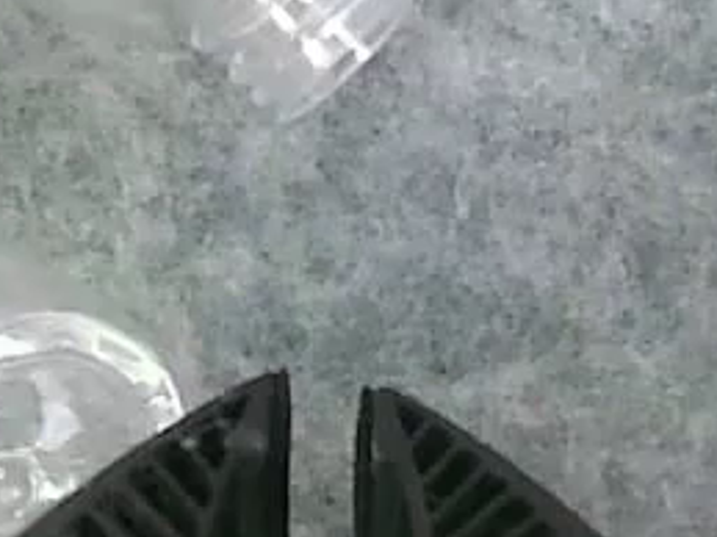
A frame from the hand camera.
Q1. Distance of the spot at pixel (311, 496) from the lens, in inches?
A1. 5.6 inches.

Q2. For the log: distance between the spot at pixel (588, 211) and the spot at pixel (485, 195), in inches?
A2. 0.5 inches.

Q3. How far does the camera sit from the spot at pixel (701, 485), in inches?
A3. 5.6 inches.

